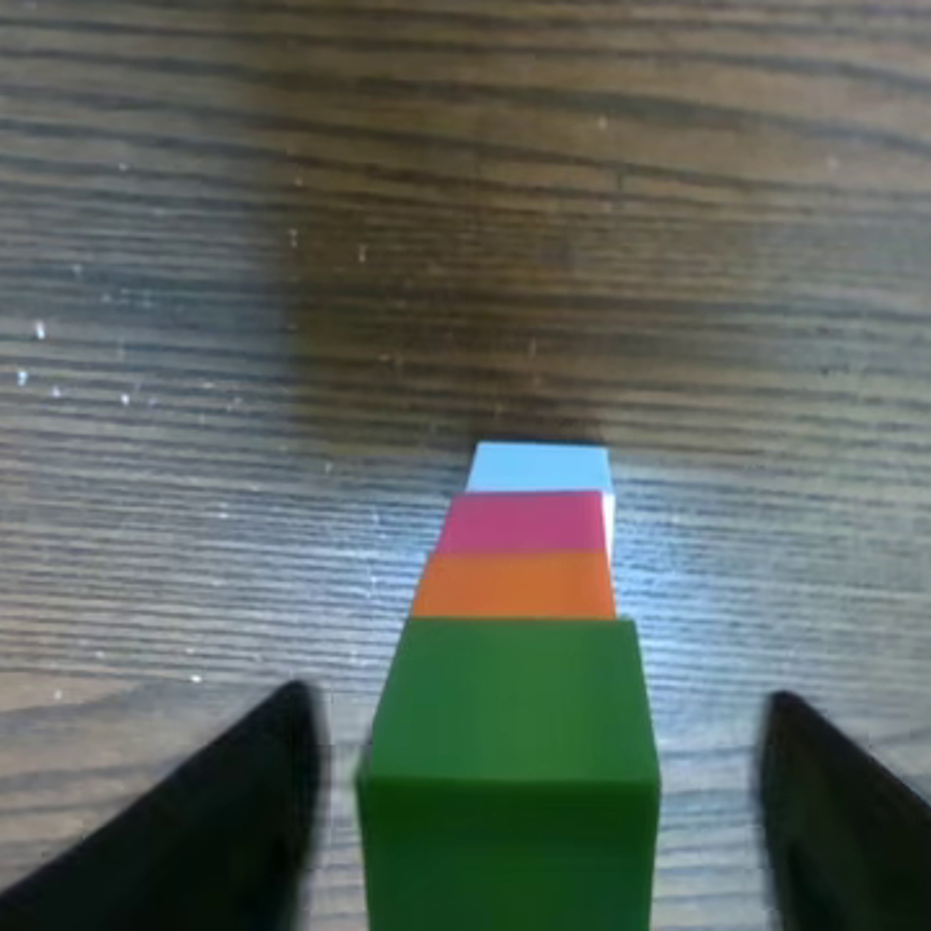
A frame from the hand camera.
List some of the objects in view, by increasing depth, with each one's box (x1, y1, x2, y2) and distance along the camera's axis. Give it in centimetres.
- green block: [357, 618, 659, 931], 7.0 cm
- light blue block: [466, 442, 613, 494], 15.6 cm

